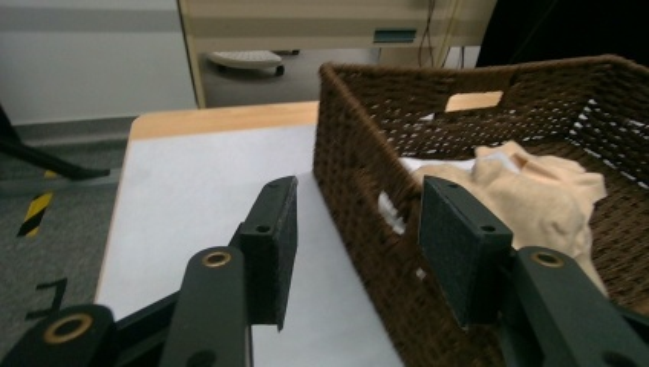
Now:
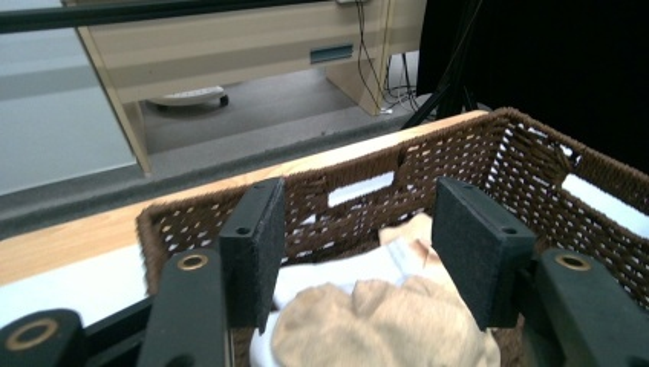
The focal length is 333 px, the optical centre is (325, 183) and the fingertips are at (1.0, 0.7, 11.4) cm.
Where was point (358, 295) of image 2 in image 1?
[479, 168]
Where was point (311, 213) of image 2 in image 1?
[432, 110]
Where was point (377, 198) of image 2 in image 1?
[483, 113]
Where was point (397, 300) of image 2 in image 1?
[509, 179]
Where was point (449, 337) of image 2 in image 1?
[559, 204]
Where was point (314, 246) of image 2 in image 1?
[420, 149]
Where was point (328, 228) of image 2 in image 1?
[441, 129]
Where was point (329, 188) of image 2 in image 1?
[453, 91]
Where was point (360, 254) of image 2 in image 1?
[460, 160]
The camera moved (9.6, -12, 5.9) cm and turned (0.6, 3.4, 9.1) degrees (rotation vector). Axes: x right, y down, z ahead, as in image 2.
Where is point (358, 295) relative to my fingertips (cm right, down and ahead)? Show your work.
Match in image 1: (479, 168)
Lens distortion: small
Without the rotation = (479, 168) rotated by (-0.6, -3.4, -9.1) degrees = (452, 150)
Disparity in y = 150 - 295 = -145 px
Pixels from centre = 150 - 183 = -33 px
Depth = (focal length * move down - pixels from centre * move ahead) / disparity = (333 * (-12) - (-33) * 5.9) / (-145) = (-3996 - (-194.7)) / (-145) = -3801.3 / (-145) = 26.2 cm
Right of the camera = (x - centre x) * depth / focal length = (358 - 325) * 26.2 / 333 = 2.6 cm
Down from the camera = (y - centre y) * depth / focal length = (295 - 183) * 26.2 / 333 = 8.8 cm
From the fingertips = (right, down, depth) - fingertips = (2.6, 8.8, 26.2) - (1.0, 0.7, 11.4) = (1.6, 8.1, 14.8) cm
Between the fingers? no
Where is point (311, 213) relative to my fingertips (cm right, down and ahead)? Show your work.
Match in image 1: (432, 110)
Lens distortion: small
Without the rotation = (432, 110) rotated by (-0.6, -3.4, -9.1) degrees = (398, 101)
Disparity in y = 101 - 213 = -112 px
Pixels from centre = 101 - 183 = -82 px
Depth = (focal length * move down - pixels from centre * move ahead) / disparity = (333 * (-12) - (-82) * 5.9) / (-112) = (-3996 - (-483.8)) / (-112) = -3512.2 / (-112) = 31.4 cm
Right of the camera = (x - centre x) * depth / focal length = (311 - 325) * 31.4 / 333 = -1.3 cm
Down from the camera = (y - centre y) * depth / focal length = (213 - 183) * 31.4 / 333 = 2.8 cm
From the fingertips = (right, down, depth) - fingertips = (-1.3, 2.8, 31.4) - (1.0, 0.7, 11.4) = (-2.3, 2.1, 20.0) cm
Between the fingers? no
